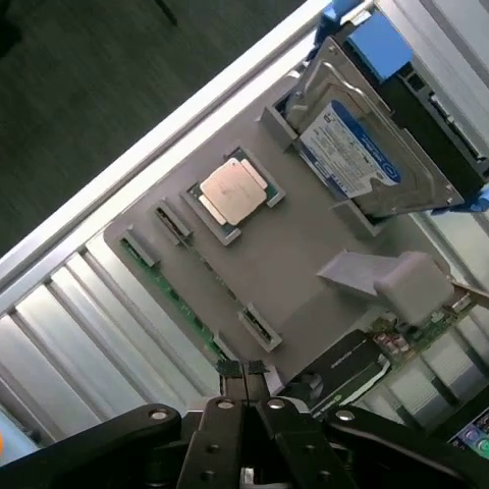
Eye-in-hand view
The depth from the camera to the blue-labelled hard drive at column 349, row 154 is 248 millimeters.
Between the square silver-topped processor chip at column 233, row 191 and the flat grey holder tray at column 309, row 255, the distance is 83 millimeters.
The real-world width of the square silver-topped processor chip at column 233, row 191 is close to 44 millimeters.
